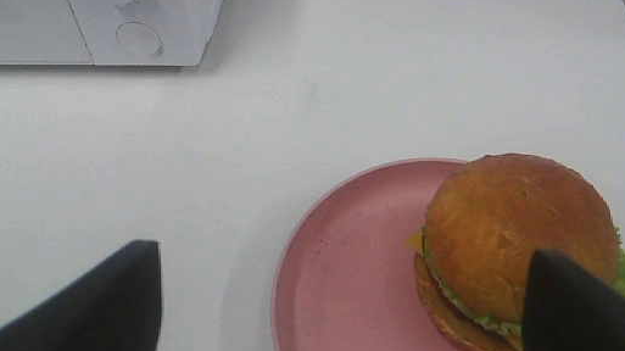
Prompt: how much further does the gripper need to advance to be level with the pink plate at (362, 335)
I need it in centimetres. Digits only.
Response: 19.3

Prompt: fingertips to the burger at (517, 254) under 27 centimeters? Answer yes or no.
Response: yes

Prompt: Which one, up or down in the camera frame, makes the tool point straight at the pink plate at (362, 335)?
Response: down

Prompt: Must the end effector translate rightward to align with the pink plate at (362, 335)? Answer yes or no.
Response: yes

